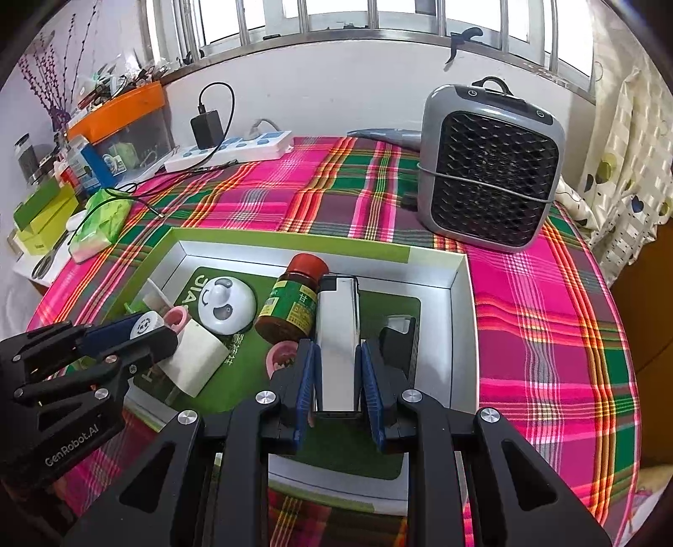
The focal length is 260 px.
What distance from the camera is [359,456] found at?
11.0 centimetres

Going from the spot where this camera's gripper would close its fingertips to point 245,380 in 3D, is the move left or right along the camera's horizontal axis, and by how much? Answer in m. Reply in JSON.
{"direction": "left", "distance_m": 0.055}

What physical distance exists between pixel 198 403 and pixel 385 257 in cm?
15.2

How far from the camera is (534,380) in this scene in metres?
0.12

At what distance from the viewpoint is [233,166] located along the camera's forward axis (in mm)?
355

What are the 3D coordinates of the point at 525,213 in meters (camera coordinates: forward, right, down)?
(0.153, 0.146, -0.052)

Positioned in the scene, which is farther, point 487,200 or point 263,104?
point 263,104

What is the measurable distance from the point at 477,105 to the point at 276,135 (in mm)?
333

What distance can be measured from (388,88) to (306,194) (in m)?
0.36

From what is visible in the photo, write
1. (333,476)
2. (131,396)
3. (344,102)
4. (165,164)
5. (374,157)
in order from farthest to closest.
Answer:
(344,102) > (165,164) > (374,157) > (131,396) > (333,476)

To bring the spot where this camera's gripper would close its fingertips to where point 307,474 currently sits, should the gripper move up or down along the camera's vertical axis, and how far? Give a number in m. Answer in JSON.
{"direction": "down", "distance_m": 0.061}

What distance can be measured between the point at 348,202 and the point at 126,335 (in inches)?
8.68

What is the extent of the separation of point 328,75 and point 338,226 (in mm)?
409

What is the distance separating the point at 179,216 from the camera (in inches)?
10.64

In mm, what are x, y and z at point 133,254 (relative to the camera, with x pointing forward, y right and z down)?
(235, -236, -33)

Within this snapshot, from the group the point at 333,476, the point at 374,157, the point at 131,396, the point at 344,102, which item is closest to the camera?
the point at 333,476

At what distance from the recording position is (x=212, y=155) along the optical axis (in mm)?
361

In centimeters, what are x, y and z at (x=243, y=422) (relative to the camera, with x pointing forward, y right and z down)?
(6.6, -2.7, 4.2)

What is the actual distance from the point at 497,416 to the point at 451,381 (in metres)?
0.07

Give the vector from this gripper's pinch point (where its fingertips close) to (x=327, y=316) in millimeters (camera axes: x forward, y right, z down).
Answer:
(2, -5, -19)

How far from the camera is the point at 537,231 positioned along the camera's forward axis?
0.16 metres

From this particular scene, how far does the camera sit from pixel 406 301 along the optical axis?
0.17 m

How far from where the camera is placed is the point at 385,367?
9.8cm

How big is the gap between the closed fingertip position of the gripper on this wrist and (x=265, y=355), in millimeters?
49

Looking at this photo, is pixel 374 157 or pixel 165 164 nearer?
pixel 374 157

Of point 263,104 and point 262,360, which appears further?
point 263,104

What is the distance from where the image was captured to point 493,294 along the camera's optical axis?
167 millimetres
